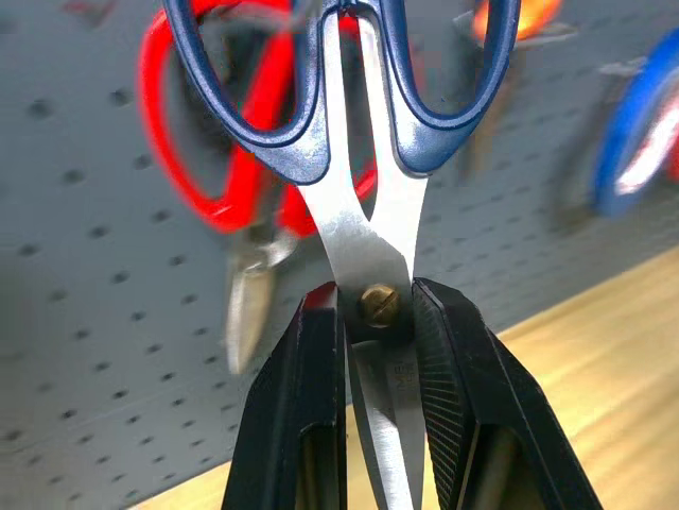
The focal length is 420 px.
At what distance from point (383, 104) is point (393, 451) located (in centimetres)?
8.2

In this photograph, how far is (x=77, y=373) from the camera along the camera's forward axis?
20.5cm

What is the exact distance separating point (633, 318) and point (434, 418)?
0.407m

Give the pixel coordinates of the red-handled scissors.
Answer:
[203, 137]

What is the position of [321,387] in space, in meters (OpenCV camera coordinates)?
(-0.003, 0.020, 0.066)

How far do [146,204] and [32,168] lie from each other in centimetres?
3.9

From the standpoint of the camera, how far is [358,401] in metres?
0.102

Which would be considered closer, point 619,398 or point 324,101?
point 324,101

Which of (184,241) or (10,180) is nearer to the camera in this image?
(10,180)

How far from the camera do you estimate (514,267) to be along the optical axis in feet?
1.098

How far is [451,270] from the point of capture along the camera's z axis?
297mm

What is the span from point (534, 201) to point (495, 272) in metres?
0.062

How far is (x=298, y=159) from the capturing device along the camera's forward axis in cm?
8.3

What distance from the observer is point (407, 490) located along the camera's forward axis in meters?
0.107

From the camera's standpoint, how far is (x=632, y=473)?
287 mm

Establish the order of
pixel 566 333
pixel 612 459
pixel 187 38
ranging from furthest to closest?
pixel 566 333 > pixel 612 459 > pixel 187 38

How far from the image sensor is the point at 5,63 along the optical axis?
125mm

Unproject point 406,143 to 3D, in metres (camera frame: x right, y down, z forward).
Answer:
(0.014, -0.023, 0.086)
